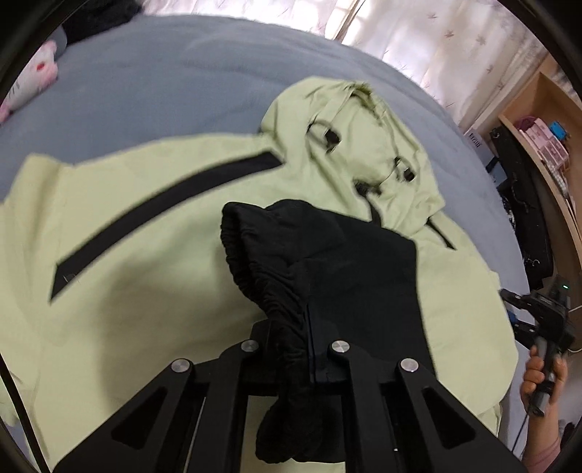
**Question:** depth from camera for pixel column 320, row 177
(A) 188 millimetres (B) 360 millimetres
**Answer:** A

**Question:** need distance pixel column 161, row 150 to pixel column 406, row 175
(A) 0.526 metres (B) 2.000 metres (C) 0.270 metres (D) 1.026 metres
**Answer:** C

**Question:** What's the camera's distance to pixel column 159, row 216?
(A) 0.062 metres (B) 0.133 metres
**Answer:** B

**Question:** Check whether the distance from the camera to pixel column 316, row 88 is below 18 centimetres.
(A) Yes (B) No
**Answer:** B

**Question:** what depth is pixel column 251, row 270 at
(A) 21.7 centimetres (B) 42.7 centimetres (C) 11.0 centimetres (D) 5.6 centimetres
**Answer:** C

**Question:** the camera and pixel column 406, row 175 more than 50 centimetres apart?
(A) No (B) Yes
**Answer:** A

